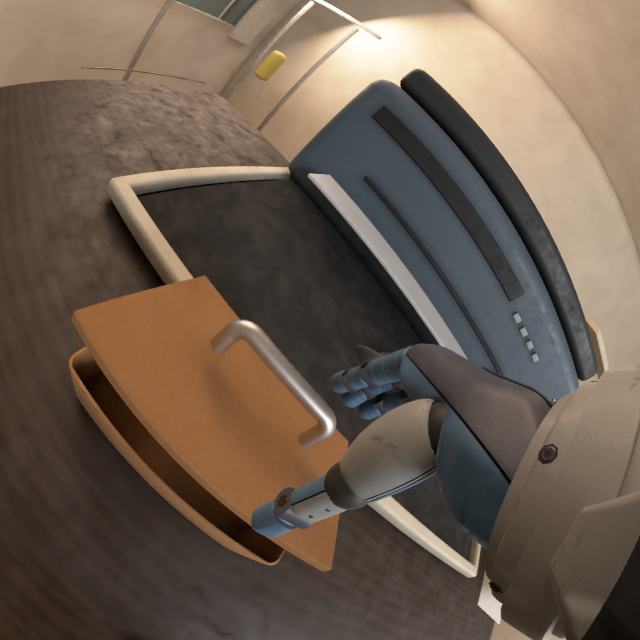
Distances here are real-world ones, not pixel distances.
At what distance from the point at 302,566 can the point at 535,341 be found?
78.3cm

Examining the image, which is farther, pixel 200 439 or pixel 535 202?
pixel 535 202

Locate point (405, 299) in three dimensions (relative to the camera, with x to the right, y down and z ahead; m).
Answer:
(0.239, -0.057, 0.752)

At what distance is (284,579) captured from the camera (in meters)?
0.234

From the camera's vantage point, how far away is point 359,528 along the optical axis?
0.348 meters

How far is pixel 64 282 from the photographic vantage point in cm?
22.8

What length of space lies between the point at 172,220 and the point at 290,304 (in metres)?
0.239

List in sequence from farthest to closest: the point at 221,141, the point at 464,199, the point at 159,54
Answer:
the point at 159,54, the point at 221,141, the point at 464,199

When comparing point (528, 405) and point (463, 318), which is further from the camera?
point (463, 318)

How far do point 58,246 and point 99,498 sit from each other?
0.298 m

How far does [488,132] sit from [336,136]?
1853 millimetres

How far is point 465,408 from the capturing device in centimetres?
6.3

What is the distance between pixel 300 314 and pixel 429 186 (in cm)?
45.4

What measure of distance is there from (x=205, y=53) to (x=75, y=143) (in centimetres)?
252.2

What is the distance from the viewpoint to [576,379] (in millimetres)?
619

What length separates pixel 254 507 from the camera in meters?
0.141

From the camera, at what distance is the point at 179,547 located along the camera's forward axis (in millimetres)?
190

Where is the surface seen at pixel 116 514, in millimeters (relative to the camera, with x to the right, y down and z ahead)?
(-195, 186, 168)

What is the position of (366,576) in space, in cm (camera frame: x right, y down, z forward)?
(7.3, 40.3, 30.0)

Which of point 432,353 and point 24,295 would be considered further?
point 24,295

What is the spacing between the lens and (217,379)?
0.193m

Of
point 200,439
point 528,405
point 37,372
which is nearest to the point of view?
point 528,405

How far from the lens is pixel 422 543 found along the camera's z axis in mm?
385
